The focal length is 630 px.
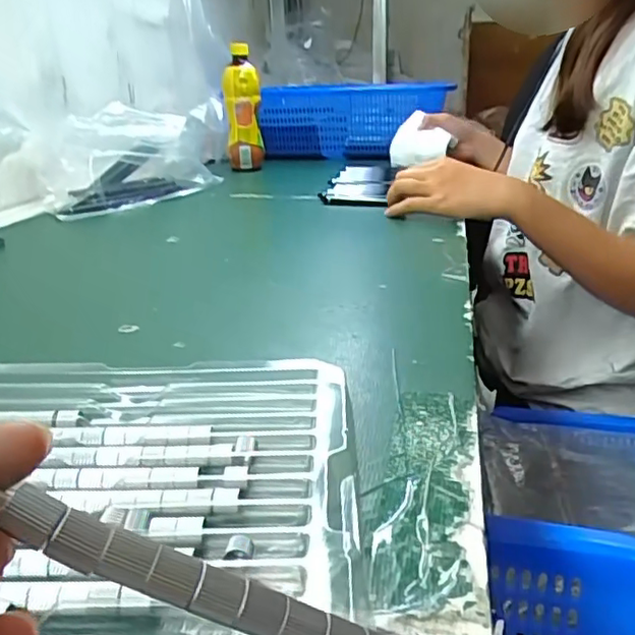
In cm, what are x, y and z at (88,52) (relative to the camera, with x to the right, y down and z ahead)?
(-34.2, -39.5, 93.3)

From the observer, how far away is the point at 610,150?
2.267 feet

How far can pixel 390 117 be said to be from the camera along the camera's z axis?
110.5 cm

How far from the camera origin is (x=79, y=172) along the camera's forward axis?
0.829 metres

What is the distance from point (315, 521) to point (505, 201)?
53.4 cm

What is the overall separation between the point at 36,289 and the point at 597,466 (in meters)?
0.690

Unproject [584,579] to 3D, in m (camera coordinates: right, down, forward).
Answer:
(0.135, 0.132, 0.315)

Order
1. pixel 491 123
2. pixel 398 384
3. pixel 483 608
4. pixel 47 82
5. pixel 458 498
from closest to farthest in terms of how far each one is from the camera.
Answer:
pixel 483 608 → pixel 458 498 → pixel 398 384 → pixel 47 82 → pixel 491 123

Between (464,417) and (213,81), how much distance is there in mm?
982

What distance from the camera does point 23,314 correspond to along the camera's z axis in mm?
813

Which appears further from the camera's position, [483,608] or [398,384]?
[398,384]

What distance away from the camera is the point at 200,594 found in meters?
0.116

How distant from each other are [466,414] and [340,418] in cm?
6.8

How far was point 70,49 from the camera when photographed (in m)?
0.923

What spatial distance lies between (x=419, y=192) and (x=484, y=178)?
70 millimetres

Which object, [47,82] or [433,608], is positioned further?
[47,82]

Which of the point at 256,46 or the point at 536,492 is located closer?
the point at 536,492

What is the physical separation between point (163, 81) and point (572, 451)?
0.923m

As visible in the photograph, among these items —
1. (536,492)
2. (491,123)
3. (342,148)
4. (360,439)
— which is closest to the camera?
(360,439)

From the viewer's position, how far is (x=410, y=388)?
0.317 m

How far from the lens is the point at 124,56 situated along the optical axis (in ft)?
3.632

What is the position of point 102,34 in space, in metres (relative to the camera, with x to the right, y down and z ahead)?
(-0.317, -0.417, 0.920)

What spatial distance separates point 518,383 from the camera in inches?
31.78
